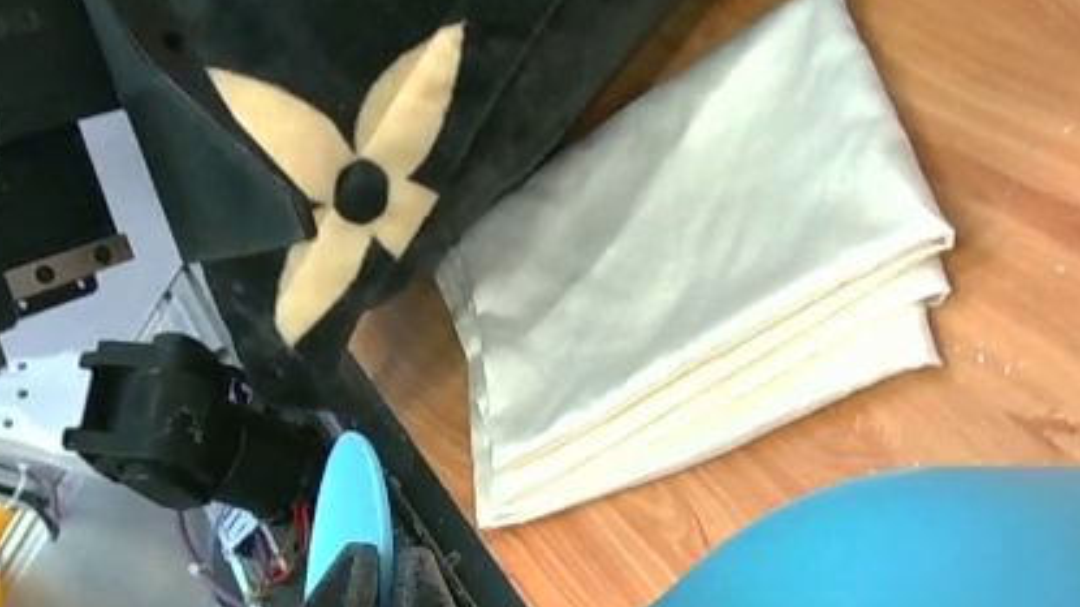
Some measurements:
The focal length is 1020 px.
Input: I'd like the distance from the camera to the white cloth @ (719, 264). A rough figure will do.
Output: 45 centimetres
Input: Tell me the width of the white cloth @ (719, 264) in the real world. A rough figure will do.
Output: 23 centimetres
